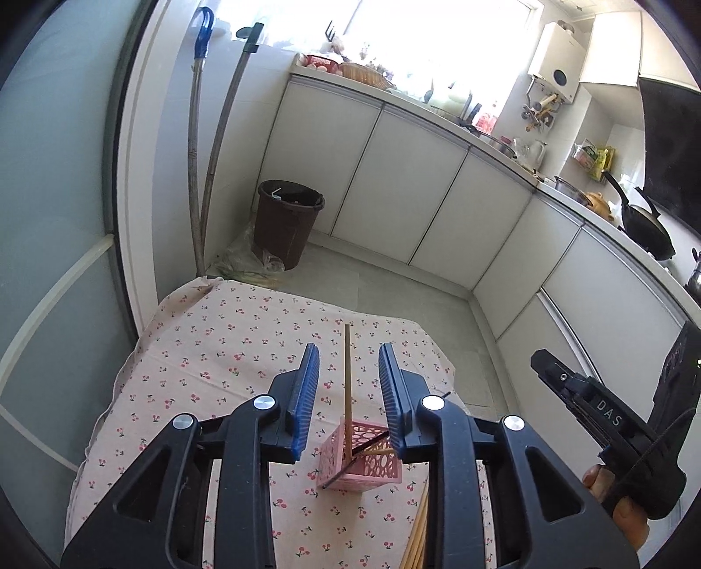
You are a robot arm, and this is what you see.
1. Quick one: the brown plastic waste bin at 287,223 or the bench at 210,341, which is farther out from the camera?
brown plastic waste bin
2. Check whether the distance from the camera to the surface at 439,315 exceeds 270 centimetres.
No.
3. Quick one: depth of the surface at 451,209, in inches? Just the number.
43.9
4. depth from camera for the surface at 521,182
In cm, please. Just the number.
99.8
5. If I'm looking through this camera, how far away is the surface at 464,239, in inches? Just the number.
46.9
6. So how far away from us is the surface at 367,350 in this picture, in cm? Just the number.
51.0
